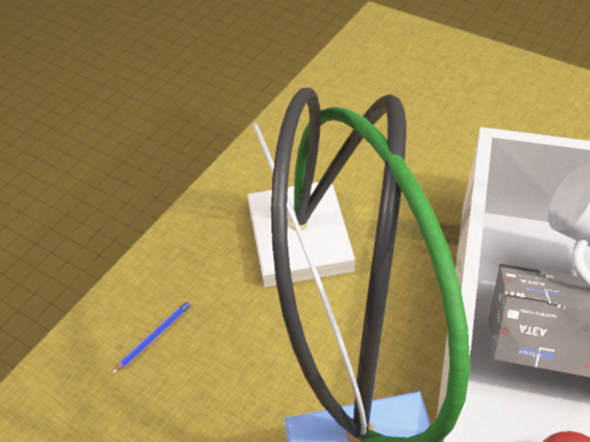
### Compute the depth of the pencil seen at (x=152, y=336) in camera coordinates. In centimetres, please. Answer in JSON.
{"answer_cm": 70.5}

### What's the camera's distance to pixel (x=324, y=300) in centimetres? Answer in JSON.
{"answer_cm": 44.9}

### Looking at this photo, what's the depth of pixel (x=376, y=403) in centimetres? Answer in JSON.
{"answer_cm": 55.0}

